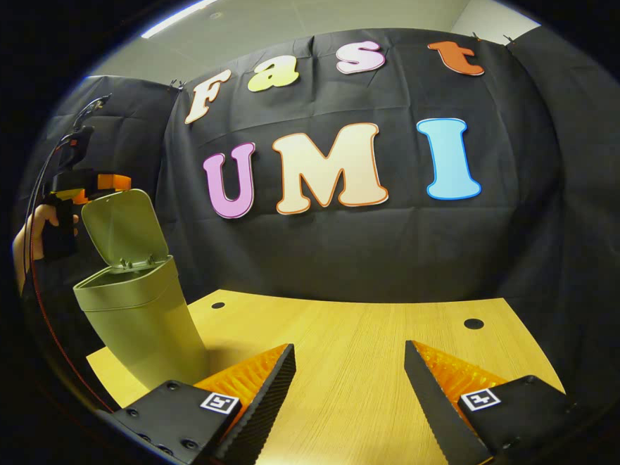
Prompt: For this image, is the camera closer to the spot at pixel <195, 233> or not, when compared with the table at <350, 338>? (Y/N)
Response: N

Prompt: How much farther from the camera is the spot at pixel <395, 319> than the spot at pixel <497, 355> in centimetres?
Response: Just about 27.4 cm.

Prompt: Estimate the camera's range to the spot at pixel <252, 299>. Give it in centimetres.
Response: Looks like 85.8 cm.

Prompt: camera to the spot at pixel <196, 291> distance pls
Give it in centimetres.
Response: 108.9 cm, roughly.

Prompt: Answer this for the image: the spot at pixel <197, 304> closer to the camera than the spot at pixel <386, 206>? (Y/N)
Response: N

